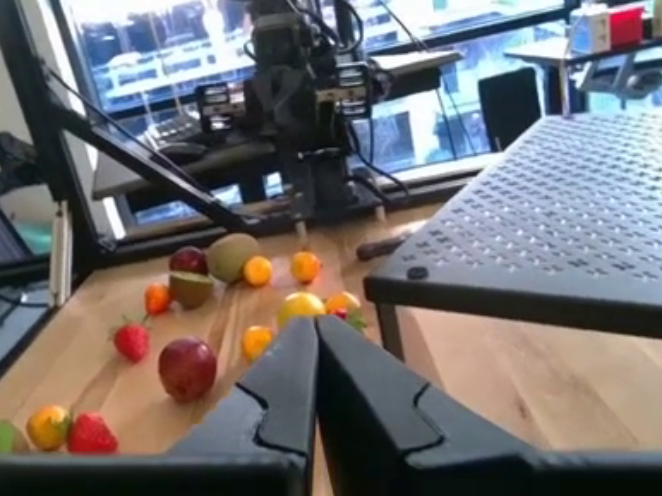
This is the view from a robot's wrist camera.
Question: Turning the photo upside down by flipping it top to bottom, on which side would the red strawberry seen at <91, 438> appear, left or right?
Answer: left

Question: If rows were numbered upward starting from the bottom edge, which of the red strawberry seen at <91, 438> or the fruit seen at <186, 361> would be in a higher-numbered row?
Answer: the fruit

